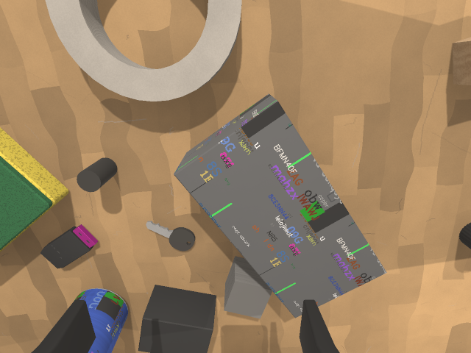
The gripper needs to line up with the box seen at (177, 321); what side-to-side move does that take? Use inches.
1.3 inches to the left.
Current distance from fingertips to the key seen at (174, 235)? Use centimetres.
12.9 centimetres.
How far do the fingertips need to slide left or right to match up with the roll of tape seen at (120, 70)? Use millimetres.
56 millimetres to the left.
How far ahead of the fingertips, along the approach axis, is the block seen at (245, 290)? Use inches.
3.5 inches.
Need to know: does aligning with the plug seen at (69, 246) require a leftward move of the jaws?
Yes.
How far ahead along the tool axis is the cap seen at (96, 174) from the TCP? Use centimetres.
9.3 centimetres.
